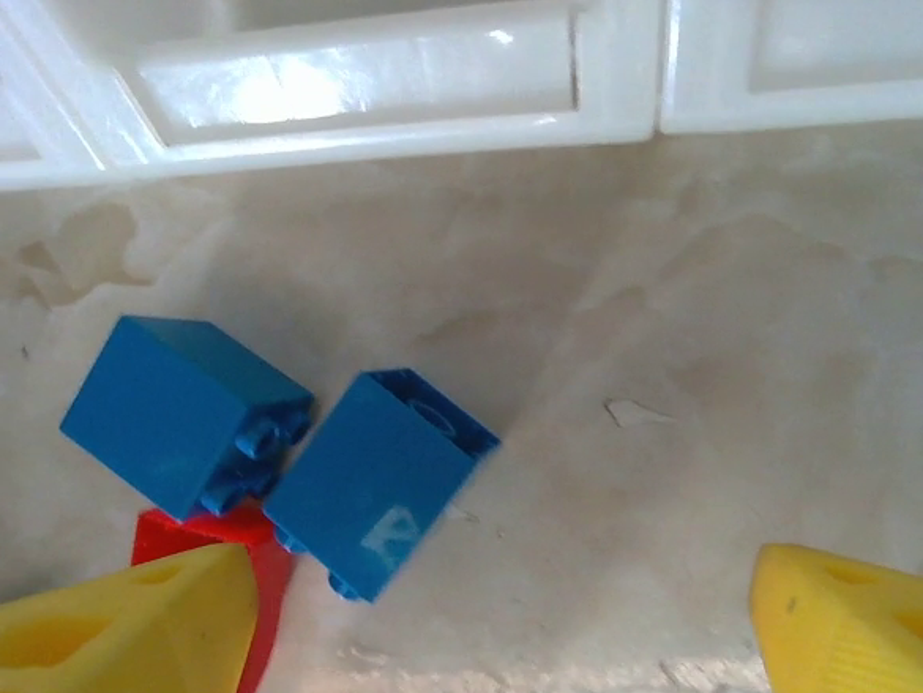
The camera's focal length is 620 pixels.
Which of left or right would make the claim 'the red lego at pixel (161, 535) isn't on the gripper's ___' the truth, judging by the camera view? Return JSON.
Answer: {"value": "right"}
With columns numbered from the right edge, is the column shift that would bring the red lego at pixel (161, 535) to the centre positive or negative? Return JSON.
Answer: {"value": "negative"}
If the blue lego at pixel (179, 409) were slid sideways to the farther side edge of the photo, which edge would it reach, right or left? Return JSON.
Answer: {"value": "right"}
